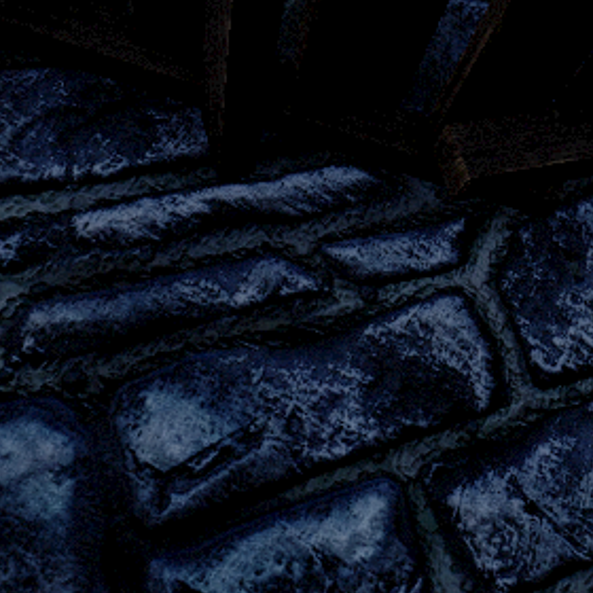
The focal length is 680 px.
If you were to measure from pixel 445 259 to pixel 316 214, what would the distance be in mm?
381

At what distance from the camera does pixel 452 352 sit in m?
1.77

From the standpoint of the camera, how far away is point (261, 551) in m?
1.55

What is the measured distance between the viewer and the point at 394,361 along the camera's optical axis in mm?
1745

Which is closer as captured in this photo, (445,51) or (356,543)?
(356,543)

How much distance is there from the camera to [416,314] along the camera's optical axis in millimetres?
1797

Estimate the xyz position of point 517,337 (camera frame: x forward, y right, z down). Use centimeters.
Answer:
(181, 62, 11)

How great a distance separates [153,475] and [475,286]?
0.94 meters

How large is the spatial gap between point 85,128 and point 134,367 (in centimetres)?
65

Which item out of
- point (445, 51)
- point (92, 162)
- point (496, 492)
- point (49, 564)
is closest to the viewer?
point (49, 564)

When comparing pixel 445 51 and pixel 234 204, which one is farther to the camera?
pixel 445 51

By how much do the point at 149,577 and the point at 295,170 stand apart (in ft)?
3.44

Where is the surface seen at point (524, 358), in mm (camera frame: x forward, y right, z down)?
(1793, 632, 172)

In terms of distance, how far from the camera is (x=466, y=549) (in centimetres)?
160

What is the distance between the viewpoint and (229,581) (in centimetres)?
153

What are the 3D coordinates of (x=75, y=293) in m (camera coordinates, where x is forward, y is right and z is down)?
(1.70, -0.49, -0.01)

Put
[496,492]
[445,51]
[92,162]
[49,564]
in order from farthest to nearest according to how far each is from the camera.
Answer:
1. [445,51]
2. [92,162]
3. [496,492]
4. [49,564]

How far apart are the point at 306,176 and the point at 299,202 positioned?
83 mm

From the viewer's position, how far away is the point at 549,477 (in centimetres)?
169

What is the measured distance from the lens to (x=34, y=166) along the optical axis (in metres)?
1.80

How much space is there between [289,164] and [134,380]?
699mm

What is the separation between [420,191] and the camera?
193 centimetres

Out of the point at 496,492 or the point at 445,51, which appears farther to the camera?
the point at 445,51
